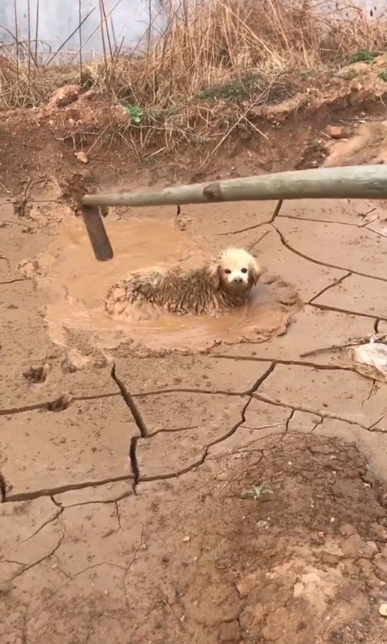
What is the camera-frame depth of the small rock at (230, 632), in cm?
230.7
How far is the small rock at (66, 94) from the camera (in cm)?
633.6
